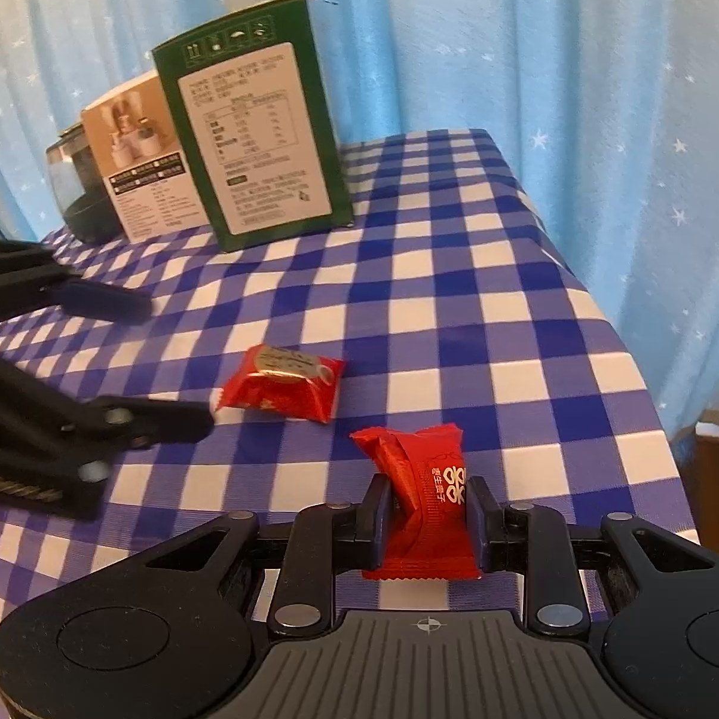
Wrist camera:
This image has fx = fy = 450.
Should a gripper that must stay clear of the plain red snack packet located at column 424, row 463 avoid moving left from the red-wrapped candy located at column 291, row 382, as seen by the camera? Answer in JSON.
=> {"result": "no"}
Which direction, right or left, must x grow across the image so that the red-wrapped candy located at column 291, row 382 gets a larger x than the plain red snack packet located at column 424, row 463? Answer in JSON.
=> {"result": "left"}
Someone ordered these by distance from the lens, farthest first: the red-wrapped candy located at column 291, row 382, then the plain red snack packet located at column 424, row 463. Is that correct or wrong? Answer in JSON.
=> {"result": "correct"}
